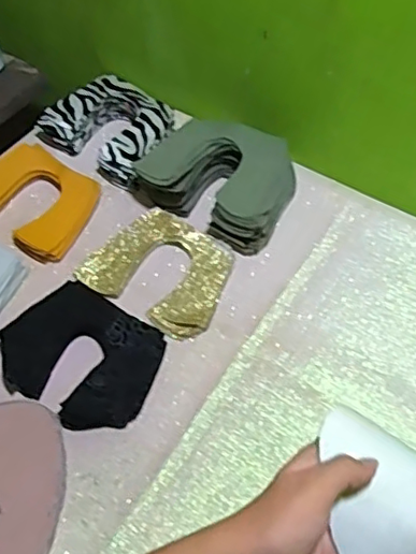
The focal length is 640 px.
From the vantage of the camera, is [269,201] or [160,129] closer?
[269,201]

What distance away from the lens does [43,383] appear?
2.191 ft

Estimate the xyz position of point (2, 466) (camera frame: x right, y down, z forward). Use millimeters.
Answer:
(-190, 175, 591)

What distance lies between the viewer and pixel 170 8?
2.645ft

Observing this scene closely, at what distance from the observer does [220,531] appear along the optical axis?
366mm

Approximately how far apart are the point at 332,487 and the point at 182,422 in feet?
0.955

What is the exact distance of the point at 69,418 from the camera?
0.622m

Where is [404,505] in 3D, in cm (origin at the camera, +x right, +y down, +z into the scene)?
(11.9, 13.8, 40.2)

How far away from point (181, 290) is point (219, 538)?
1.278ft

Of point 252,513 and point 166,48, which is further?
point 166,48

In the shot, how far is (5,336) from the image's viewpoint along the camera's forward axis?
0.666 metres

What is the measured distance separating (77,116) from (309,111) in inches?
11.97

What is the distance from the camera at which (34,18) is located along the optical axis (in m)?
0.995

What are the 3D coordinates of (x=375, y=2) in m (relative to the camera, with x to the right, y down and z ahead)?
(0.172, -0.283, 0.649)

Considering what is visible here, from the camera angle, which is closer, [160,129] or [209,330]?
[209,330]

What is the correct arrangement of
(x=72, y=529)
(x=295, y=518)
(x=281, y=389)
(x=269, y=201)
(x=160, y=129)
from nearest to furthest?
(x=295, y=518), (x=72, y=529), (x=281, y=389), (x=269, y=201), (x=160, y=129)

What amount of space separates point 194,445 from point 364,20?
0.472 m

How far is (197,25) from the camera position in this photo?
2.619ft

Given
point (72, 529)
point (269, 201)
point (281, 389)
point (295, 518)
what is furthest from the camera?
point (269, 201)

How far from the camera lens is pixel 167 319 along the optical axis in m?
0.692

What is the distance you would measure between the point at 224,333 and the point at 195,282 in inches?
2.81

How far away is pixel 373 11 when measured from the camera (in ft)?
2.156

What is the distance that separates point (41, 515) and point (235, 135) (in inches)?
18.55
